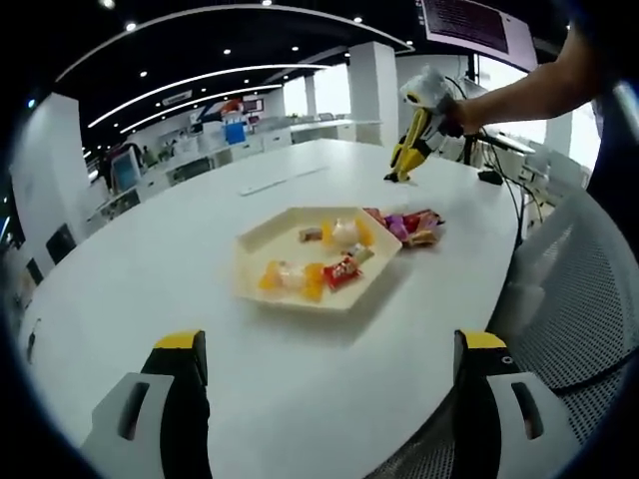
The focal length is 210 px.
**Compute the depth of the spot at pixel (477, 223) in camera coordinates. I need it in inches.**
About 13.1 in

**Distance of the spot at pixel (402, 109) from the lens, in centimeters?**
About 394.4 cm

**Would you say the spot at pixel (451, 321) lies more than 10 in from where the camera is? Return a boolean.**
False

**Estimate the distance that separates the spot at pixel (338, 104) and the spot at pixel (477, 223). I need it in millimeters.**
About 5817 mm

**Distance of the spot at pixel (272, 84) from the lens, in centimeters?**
About 530.1 cm

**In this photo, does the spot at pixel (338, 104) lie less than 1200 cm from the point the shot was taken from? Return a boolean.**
True

